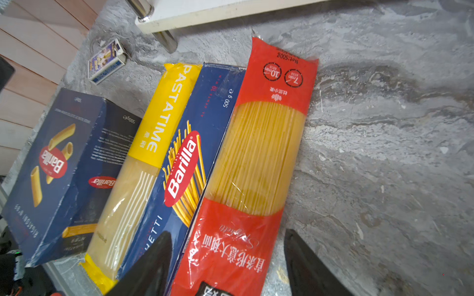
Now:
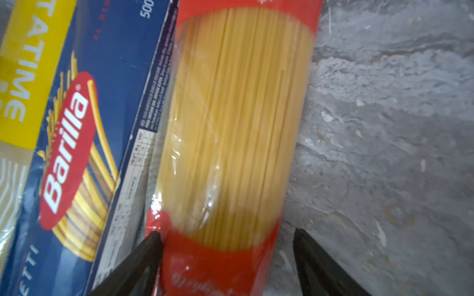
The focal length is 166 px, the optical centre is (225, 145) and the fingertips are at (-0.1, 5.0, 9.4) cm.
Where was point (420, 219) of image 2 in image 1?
[383, 222]
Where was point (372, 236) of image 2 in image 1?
[354, 232]
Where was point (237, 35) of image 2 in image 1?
[263, 113]
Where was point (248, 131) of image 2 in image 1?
[264, 157]
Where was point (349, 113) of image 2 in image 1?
[335, 156]
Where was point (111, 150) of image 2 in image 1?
[204, 168]
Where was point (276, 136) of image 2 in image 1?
[279, 162]
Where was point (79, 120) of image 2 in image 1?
[190, 153]
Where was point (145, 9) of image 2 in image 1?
[225, 104]
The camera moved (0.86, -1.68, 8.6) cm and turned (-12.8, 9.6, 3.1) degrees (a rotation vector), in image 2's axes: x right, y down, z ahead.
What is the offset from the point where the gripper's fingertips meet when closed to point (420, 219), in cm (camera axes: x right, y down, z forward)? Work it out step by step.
Same point in image 1: (383, 222)
Lens distortion: small
Corrected for the turn = (383, 222) rotated by (12.8, -9.6, -3.1) degrees = (332, 168)
Disparity in x = 332 − 420 = -88 px
Pixels from centre = 332 − 225 = 107 px
Depth = (focal length × move right − pixels from centre × move ahead) / disparity = (166 × 0.86 − 107 × 8.6) / (-88) = (142.76 − 920.2) / (-88) = -777.44 / (-88) = 8.8 cm
Right of the camera ≈ 10.4 cm
Down from the camera ≈ 3.7 cm
From the fingertips = (right, down, depth) − fingertips = (10.4, 3.7, 8.8) − (-0.1, 5.0, 9.4) = (10.5, -1.3, -0.6) cm
Between the fingers? no
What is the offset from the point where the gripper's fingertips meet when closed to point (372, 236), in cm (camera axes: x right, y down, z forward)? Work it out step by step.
Same point in image 1: (354, 232)
Lens distortion: small
Corrected for the turn = (354, 232) rotated by (12.8, -9.6, -3.1) degrees = (309, 178)
Disparity in x = 309 − 372 = -63 px
Pixels from centre = 309 − 225 = 84 px
Depth = (focal length × move right − pixels from centre × move ahead) / disparity = (166 × 0.86 − 84 × 8.6) / (-63) = (142.76 − 722.4) / (-63) = -579.64 / (-63) = 9.2 cm
Right of the camera ≈ 8.2 cm
Down from the camera ≈ 4.7 cm
From the fingertips = (right, down, depth) − fingertips = (8.2, 4.7, 9.2) − (-0.1, 5.0, 9.4) = (8.3, -0.3, -0.2) cm
Between the fingers? no
